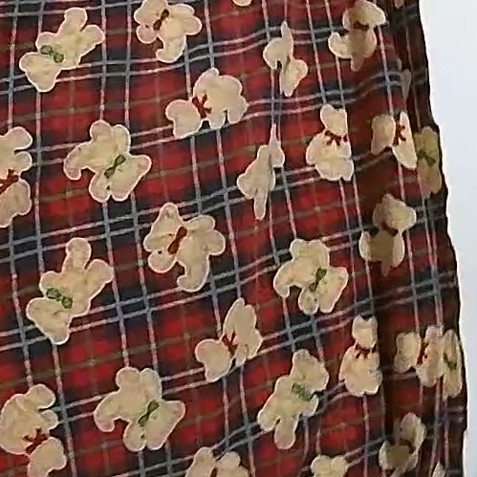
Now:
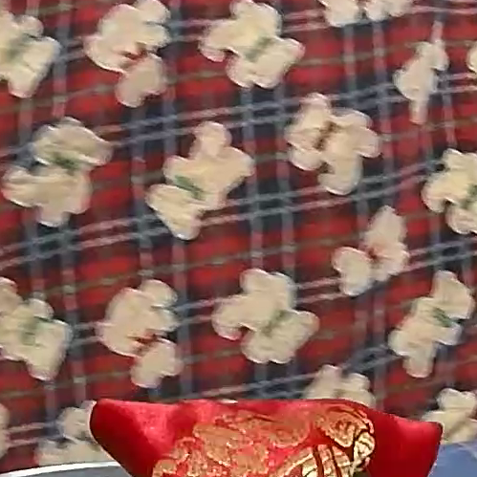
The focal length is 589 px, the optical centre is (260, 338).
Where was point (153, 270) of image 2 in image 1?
[34, 375]
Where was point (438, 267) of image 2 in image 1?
[293, 347]
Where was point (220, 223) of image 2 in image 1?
[89, 327]
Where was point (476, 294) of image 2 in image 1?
[331, 367]
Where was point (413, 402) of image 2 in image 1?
[284, 473]
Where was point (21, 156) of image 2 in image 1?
out of view
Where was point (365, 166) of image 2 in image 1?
[214, 264]
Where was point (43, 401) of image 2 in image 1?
out of view
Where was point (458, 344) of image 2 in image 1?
[320, 414]
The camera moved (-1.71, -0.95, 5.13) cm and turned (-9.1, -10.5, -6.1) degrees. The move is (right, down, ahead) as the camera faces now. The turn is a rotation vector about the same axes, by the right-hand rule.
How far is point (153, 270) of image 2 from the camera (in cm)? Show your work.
In image 1: (34, 375)
Lens distortion: too large to triangulate
Estimated depth ≈ 43.1 cm
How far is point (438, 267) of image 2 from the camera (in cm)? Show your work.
In image 1: (293, 347)
Lens distortion: too large to triangulate
Estimated depth ≈ 48.2 cm
